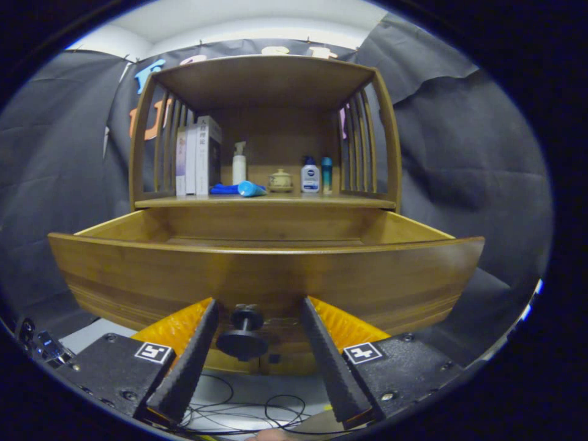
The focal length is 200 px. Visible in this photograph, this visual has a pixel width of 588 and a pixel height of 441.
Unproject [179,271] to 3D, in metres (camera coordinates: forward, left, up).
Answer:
(0.123, 0.083, -0.043)

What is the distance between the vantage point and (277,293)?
136 millimetres

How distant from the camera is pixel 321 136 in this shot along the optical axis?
0.65m

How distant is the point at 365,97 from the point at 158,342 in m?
0.64

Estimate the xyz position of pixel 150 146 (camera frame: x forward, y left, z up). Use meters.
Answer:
(0.773, 0.742, 0.472)

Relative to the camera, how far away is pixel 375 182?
0.44 meters

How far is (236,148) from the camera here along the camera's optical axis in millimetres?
601

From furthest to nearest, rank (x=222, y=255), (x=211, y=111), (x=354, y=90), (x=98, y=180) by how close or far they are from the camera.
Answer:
(x=98, y=180) > (x=211, y=111) > (x=354, y=90) > (x=222, y=255)

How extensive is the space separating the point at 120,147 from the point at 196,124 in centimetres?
81.5

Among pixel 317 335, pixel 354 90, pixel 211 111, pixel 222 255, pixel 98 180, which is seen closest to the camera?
pixel 317 335

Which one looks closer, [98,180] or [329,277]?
[329,277]

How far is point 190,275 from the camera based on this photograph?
0.12 m

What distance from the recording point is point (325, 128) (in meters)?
0.64

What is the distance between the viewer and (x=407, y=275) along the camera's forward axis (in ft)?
0.49

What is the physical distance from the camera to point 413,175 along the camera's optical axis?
2.917ft

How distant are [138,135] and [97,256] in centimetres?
32.8

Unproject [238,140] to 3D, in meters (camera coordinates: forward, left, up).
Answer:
(0.620, 0.184, 0.324)

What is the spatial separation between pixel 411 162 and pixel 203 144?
99.1 centimetres

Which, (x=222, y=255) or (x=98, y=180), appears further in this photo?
(x=98, y=180)

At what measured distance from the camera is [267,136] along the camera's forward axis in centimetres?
62.9

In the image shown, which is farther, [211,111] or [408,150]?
[408,150]

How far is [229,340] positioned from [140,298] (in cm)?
10.5

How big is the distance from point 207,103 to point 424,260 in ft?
2.42
